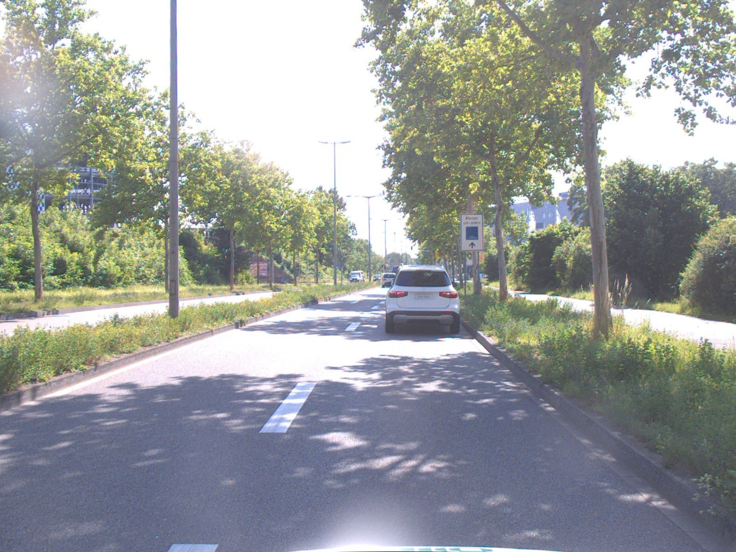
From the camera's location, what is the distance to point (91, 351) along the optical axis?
10.6 meters

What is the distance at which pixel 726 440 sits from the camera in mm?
5206

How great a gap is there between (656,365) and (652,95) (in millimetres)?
7784

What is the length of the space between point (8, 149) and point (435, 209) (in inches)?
1236

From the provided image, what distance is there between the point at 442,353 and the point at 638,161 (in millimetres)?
25397

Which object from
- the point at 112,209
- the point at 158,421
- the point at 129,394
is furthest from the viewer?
the point at 112,209

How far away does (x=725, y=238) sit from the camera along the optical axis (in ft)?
77.8

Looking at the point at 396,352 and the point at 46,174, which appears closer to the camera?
the point at 396,352

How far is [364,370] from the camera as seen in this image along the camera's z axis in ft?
37.2

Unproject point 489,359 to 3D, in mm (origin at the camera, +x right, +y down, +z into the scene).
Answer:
(2073, 1361, 12625)

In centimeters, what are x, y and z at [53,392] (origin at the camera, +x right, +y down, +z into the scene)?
(-382, 135, 919)

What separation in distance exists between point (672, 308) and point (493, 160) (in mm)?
8476

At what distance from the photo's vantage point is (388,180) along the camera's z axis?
42024 millimetres

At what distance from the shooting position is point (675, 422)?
6.38 meters

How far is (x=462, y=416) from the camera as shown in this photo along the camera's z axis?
7.79 metres

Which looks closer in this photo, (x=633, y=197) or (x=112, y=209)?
(x=633, y=197)

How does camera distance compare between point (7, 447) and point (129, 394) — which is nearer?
point (7, 447)

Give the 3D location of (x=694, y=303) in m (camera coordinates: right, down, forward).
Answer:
(11.44, 0.93, 25.61)

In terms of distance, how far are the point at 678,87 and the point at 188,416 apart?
11157 millimetres

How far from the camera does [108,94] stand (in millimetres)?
26823

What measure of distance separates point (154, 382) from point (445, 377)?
13.1 feet

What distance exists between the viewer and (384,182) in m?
41.9

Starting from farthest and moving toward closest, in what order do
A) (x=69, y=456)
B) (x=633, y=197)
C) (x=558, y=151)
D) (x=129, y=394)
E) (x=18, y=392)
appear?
(x=633, y=197)
(x=558, y=151)
(x=129, y=394)
(x=18, y=392)
(x=69, y=456)
